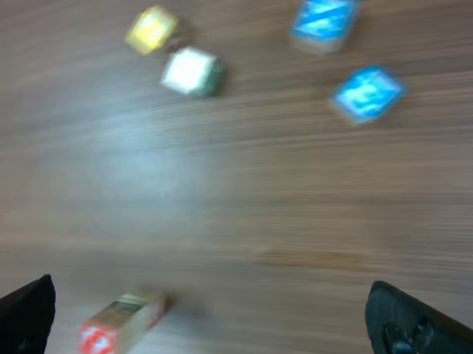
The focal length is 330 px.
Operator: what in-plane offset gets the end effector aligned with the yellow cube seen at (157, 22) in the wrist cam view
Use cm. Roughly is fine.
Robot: left by 5 cm, up by 8 cm
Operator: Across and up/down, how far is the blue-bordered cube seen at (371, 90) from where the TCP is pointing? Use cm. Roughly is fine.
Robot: right by 12 cm, up by 3 cm
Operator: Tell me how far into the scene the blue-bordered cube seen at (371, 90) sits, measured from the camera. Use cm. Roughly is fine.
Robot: 23 cm
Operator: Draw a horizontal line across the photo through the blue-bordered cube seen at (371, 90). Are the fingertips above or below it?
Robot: below
